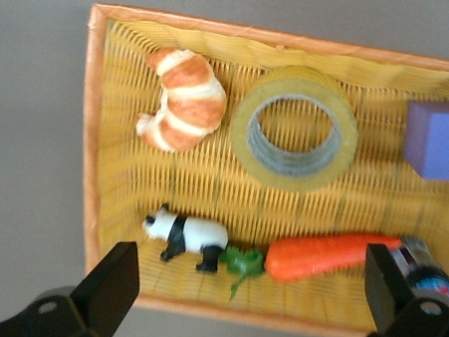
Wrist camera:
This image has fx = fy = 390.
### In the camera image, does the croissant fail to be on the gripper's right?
yes

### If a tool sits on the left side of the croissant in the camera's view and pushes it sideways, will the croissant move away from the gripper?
no

